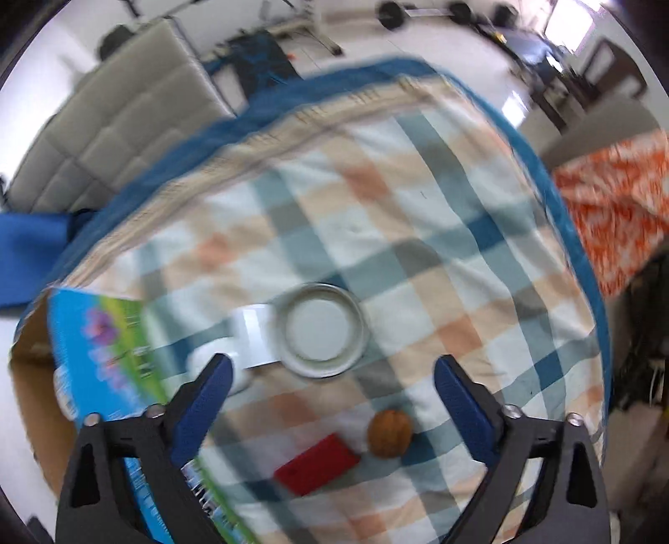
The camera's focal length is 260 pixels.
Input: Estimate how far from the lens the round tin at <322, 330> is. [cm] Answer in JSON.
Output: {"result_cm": 19.2}
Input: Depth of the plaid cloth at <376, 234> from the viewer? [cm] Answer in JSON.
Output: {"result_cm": 21.1}
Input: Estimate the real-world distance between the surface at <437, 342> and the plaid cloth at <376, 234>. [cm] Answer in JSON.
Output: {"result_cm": 10.3}
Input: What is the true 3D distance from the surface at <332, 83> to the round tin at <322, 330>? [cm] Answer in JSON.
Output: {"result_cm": 25.1}
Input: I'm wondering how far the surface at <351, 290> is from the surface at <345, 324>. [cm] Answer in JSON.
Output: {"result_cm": 3.1}
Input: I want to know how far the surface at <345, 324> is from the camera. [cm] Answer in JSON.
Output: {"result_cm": 19.1}
